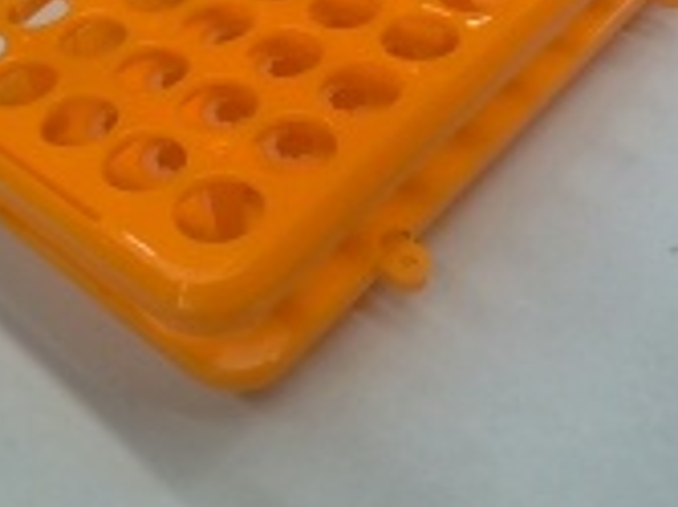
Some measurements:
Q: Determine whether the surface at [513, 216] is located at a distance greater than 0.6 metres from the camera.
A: No
